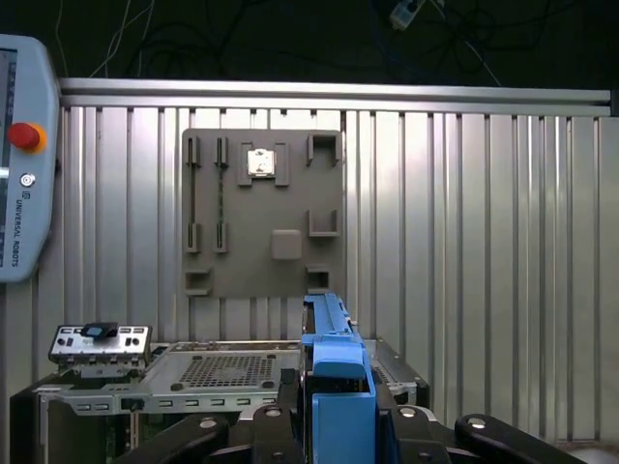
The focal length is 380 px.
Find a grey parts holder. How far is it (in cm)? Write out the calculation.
Pixel: (263, 190)
Edges: (263, 130), (263, 297)
Apparent span = 297 − 130 = 167 px
True span ≈ 21.6 cm
Distance from the camera = focal length × true span ÷ apparent span = 380 × 21.6 ÷ 167 = 49.1 cm
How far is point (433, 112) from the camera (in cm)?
52.1
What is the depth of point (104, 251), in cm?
49.3
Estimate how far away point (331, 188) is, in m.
0.501
